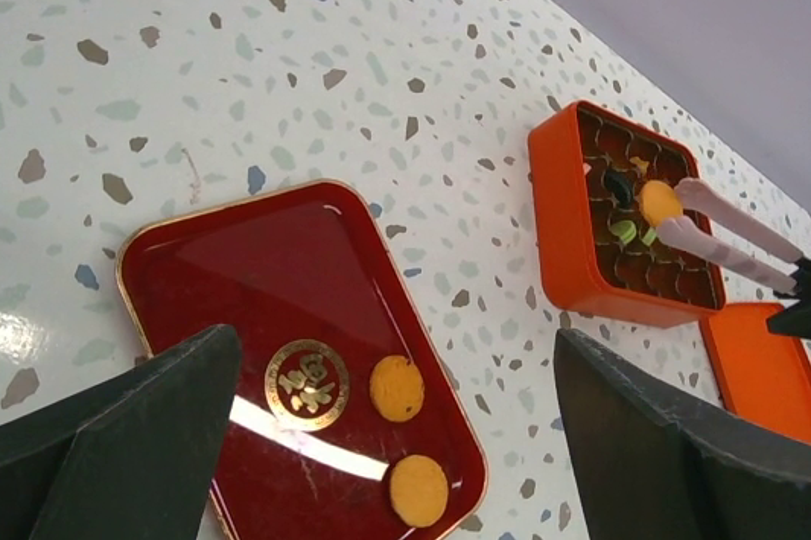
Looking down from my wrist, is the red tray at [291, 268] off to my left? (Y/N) Y.
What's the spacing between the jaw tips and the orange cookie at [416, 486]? 25.8cm.
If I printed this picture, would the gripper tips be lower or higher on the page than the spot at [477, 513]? Higher.
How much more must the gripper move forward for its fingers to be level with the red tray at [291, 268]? 16.6cm.
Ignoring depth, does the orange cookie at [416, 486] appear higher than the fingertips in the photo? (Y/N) N.
